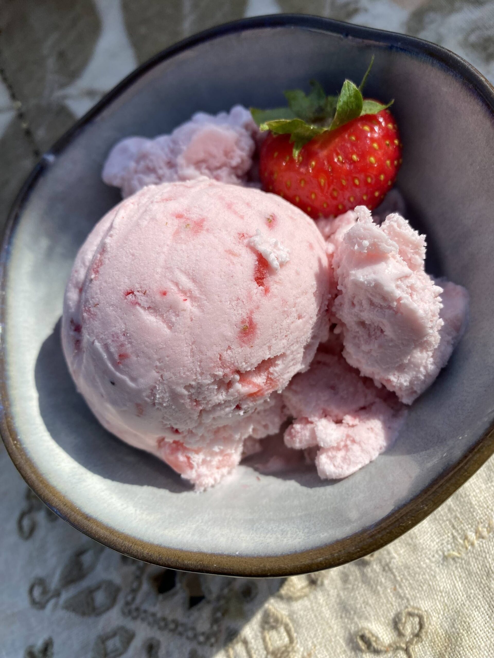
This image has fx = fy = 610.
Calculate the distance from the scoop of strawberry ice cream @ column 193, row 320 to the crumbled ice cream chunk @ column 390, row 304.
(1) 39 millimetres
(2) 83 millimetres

(1)

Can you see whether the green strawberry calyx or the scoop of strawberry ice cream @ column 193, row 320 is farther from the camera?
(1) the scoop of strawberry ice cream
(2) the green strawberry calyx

(2)

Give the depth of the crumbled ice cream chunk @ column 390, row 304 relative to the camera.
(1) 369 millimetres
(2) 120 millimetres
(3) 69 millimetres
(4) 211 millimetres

(2)

